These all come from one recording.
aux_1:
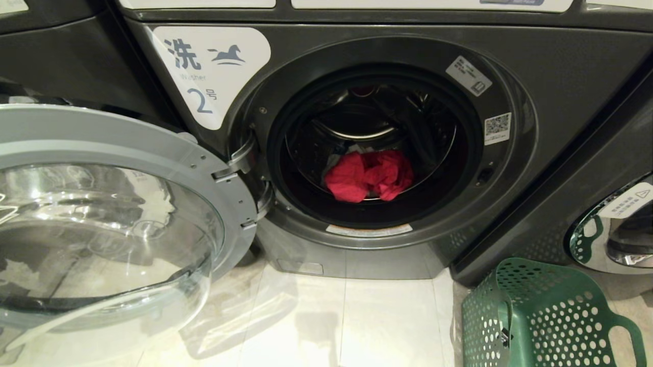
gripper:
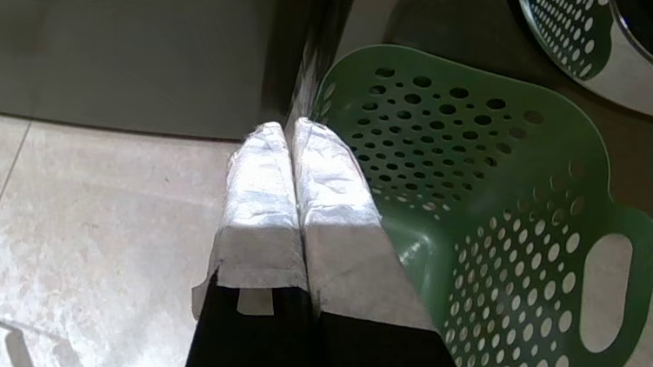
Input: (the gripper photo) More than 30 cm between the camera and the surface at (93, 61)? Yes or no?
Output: yes
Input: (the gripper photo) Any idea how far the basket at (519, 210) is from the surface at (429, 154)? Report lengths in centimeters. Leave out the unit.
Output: 11.9
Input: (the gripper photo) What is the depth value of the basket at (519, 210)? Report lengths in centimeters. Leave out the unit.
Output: 67.7
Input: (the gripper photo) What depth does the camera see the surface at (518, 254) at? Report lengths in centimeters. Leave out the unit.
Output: 65.5
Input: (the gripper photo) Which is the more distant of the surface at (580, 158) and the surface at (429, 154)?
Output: surface at (429, 154)
